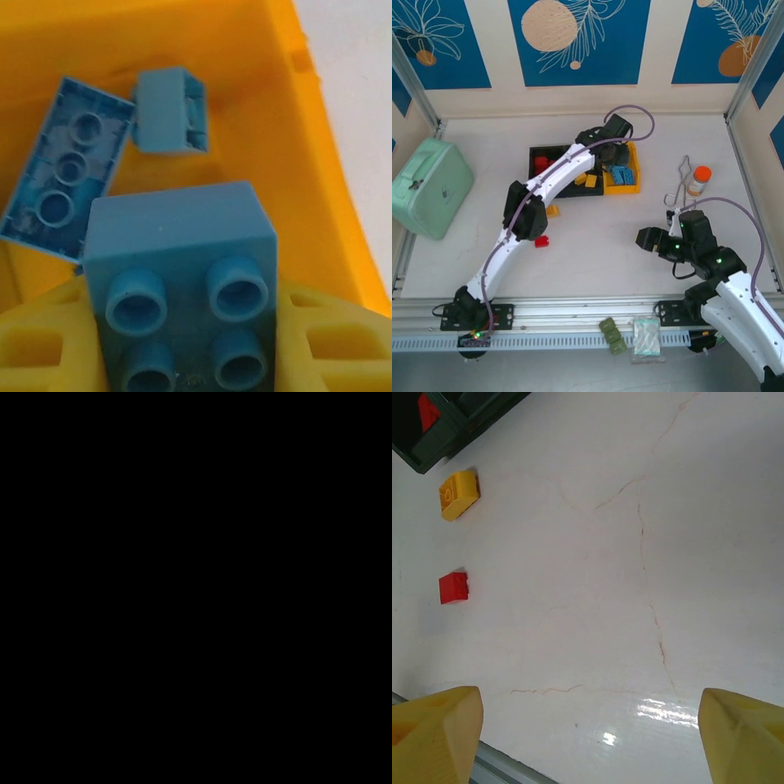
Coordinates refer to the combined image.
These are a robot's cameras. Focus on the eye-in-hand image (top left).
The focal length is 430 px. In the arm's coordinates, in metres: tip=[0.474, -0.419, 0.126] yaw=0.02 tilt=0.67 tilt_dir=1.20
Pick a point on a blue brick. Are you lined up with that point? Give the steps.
Blue brick: pixel (179, 260)
Spot straight below the gripper: (193, 303)
Gap right in the picture ≈ -0.010 m
Gap up in the picture ≈ 0.012 m
Picture right, in the arm's axes = (cos(yaw), sin(yaw)) = (cos(0.02), sin(0.02)) = (1.000, 0.020)
Picture up, in the arm's axes = (-sin(yaw), cos(yaw)) = (-0.020, 1.000)
Move = gap right × picture right + gap up × picture up = -0.010 × (1.000, 0.020) + 0.012 × (-0.020, 1.000) = (-0.010, 0.012) m
New position = tip + move = (0.474, -0.419) + (-0.010, 0.012) = (0.464, -0.407) m
Length of the move = √((-0.010)² + 0.012²) = 0.016 m
Lined up (within 0.02 m)? 0.016 < 0.02, so yes
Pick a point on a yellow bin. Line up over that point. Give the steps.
Yellow bin: pixel (325, 167)
Spot straight below the gripper: (193, 303)
Gap right in the picture ≈ 0.048 m
Gap up in the picture ≈ 0.033 m
Picture right, in the arm's axes = (cos(yaw), sin(yaw)) = (cos(0.02), sin(0.02)) = (1.000, 0.020)
Picture up, in the arm's axes = (-sin(yaw), cos(yaw)) = (-0.020, 1.000)
Move = gap right × picture right + gap up × picture up = 0.048 × (1.000, 0.020) + 0.033 × (-0.020, 1.000) = (0.047, 0.034) m
New position = tip + move = (0.474, -0.419) + (0.047, 0.034) = (0.521, -0.385) m
Length of the move = √(0.047² + 0.034²) = 0.058 m
Lined up before the move (within 0.02 m)? 0.058 ≥ 0.02, so no
